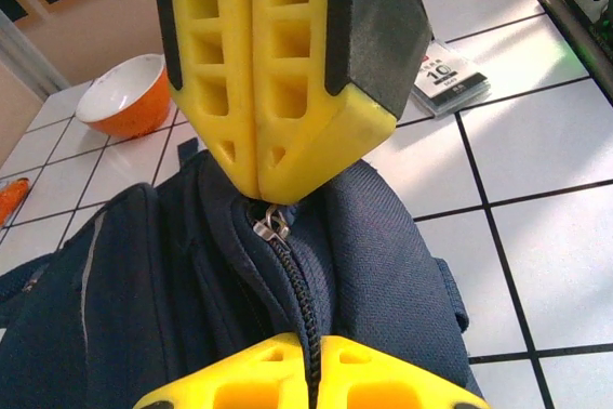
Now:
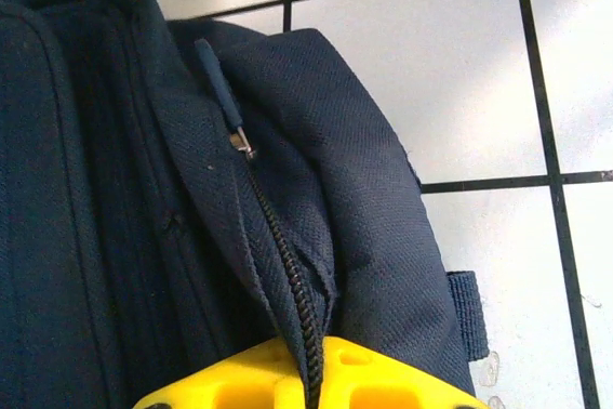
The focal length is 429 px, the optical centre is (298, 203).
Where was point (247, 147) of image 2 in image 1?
hidden
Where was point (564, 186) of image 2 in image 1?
[540, 359]
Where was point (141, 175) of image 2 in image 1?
hidden
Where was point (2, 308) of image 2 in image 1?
out of view
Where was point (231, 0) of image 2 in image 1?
hidden
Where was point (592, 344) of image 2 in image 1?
out of view
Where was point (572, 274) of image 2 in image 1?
out of view
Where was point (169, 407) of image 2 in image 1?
on the gripper
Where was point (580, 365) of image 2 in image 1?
out of view
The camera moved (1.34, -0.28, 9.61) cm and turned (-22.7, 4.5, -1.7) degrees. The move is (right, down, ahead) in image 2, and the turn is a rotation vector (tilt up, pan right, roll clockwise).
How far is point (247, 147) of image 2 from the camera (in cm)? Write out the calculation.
Same point in image 1: hidden, so can't triangulate
Estimated depth ≈ 10.8 cm
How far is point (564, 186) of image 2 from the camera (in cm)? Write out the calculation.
Same point in image 1: (540, 359)
Lens distortion: small
Corrected for the turn = (540, 359) rotated by (22.7, -4.5, 1.7) degrees = (482, 186)
Disparity in x = 482 − 564 = -82 px
Pixels from centre = 482 − 298 = 184 px
Depth = (focal length × move right − pixels from centre × move ahead) ÷ disparity = (429 × 1.34 − 184 × 9.61) ÷ (-82) = (574.86 − 1768.24) ÷ (-82) = -1193.38 ÷ (-82) = 14.6 cm
